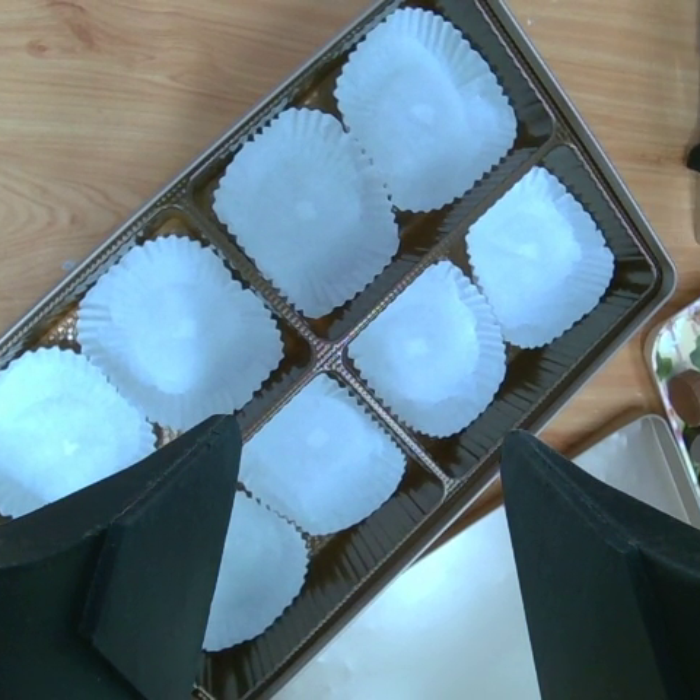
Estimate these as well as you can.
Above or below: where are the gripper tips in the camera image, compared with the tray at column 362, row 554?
Above.
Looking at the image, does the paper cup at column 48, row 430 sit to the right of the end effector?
No.
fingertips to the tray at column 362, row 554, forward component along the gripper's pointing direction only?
0.048 meters.
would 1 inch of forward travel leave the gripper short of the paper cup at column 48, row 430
Yes.
